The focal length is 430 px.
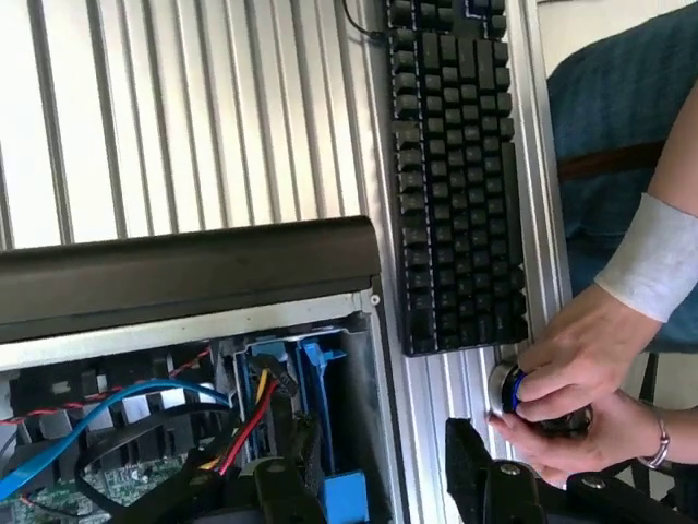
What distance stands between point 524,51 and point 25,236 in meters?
0.486

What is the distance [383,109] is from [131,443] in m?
0.330

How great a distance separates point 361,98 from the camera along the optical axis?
39.3cm

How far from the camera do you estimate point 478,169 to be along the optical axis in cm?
38.8

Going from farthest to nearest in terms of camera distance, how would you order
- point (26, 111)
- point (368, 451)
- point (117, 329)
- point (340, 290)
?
1. point (26, 111)
2. point (368, 451)
3. point (340, 290)
4. point (117, 329)

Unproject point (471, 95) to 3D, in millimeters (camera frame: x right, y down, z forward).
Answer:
(112, -155, 387)

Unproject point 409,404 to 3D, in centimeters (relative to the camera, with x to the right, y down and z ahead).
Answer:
(5.7, 12.7, 39.7)

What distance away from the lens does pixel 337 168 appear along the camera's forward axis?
1.269 ft

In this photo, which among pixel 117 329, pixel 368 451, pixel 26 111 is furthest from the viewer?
pixel 26 111

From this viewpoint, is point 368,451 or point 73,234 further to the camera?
point 73,234

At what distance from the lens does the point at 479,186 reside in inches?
15.50

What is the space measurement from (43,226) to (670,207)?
1.593 feet

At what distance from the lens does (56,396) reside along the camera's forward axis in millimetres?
234

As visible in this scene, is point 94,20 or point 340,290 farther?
point 94,20

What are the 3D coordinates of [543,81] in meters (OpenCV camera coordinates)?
(0.206, -0.195, 0.448)

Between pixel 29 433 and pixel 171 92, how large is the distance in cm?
26.5

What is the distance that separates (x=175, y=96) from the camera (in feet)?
1.153

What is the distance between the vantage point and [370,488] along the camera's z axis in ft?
0.819

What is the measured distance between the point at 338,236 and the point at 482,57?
28.5 cm

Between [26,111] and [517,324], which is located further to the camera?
[517,324]

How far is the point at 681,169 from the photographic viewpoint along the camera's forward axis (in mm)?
330

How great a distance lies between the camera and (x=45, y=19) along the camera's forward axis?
0.328 m
